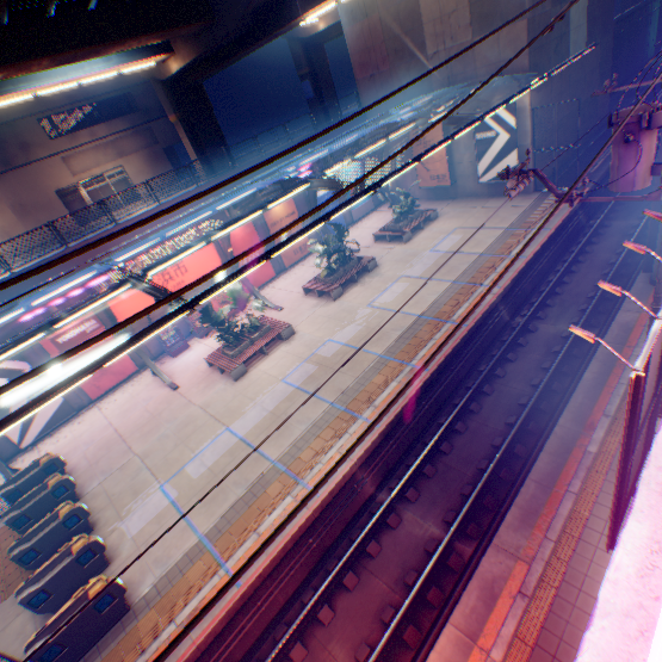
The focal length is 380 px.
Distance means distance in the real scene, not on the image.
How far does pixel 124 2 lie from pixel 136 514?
2157 cm

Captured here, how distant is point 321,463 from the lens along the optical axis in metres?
12.3

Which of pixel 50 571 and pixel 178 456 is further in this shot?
pixel 178 456

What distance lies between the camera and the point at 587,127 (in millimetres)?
28883

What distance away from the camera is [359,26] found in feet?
85.3

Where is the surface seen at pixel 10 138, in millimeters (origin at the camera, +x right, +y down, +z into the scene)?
(-25682, -15347, 31991)

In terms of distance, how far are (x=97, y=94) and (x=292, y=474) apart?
129ft

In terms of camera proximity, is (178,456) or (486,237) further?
(486,237)

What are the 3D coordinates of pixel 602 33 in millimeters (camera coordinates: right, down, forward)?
(19573, -21281, 27358)

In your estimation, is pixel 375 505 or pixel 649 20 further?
pixel 649 20

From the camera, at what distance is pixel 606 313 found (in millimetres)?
15324

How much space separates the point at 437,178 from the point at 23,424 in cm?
2846

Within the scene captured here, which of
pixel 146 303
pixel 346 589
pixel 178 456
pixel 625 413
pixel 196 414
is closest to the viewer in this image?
pixel 625 413

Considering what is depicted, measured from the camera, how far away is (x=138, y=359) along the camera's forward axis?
21.6 metres

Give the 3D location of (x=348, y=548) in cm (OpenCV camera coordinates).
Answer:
(54, 639, 1102)

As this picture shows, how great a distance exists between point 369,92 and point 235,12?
11.8 metres

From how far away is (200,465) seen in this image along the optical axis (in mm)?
14069

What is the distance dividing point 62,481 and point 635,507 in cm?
1717

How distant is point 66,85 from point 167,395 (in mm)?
18139

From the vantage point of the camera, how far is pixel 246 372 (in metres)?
18.1

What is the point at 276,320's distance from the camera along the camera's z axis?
20.3 m

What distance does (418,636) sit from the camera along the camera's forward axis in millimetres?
8719

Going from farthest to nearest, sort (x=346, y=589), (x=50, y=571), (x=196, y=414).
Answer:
(x=196, y=414)
(x=50, y=571)
(x=346, y=589)
